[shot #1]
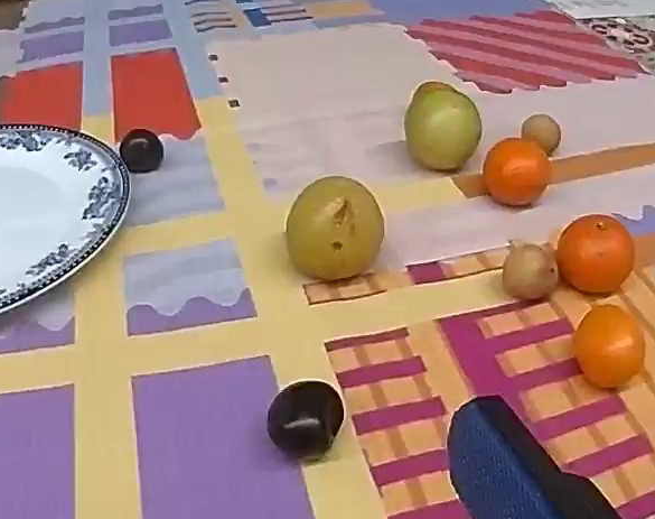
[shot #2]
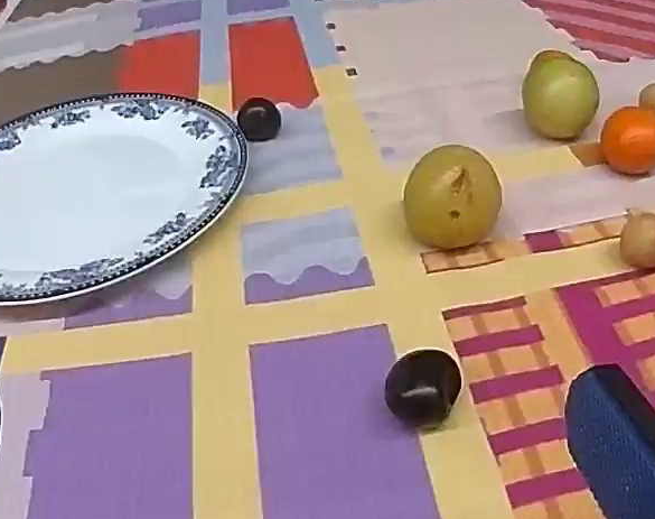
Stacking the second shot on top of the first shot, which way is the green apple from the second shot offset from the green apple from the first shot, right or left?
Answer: right
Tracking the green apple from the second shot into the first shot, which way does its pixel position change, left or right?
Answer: left
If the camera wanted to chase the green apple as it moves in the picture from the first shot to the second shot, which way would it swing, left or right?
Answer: right
